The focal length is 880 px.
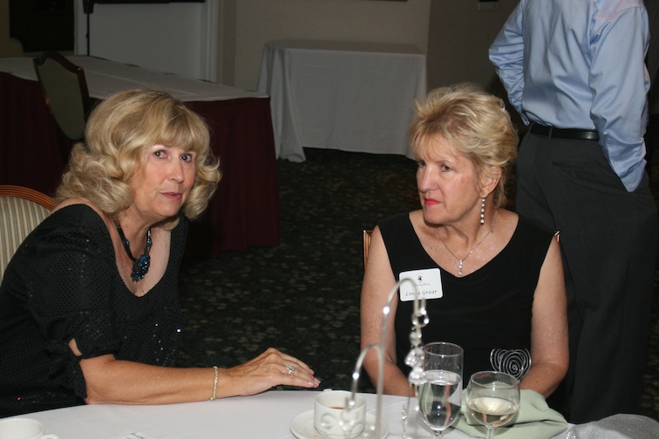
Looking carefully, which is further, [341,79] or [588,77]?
[341,79]

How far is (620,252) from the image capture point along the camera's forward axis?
2822mm

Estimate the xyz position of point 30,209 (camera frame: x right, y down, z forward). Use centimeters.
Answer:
(-73, -2, 217)

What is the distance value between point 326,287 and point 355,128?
2940 mm

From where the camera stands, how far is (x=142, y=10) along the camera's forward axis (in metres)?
7.08

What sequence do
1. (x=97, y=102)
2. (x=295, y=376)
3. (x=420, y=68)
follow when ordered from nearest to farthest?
(x=295, y=376) → (x=97, y=102) → (x=420, y=68)

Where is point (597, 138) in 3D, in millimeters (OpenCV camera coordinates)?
(863, -262, 2838)

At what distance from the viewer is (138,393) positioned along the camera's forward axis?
5.39 feet

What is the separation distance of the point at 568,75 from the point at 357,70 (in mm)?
4111

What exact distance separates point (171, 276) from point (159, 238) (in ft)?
0.33

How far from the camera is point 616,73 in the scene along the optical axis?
2.70m

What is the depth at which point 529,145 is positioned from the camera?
301 centimetres

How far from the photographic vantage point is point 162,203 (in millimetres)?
1958

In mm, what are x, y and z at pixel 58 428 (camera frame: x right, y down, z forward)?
(-460, 355, 1511)

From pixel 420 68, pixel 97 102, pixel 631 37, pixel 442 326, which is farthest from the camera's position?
pixel 420 68

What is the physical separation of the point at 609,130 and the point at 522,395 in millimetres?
1400

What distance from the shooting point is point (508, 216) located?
2.20m

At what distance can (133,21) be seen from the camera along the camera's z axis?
705cm

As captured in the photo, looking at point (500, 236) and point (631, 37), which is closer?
point (500, 236)

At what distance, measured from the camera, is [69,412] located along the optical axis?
1580 mm

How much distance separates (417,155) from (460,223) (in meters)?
0.20

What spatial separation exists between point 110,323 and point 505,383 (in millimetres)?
792
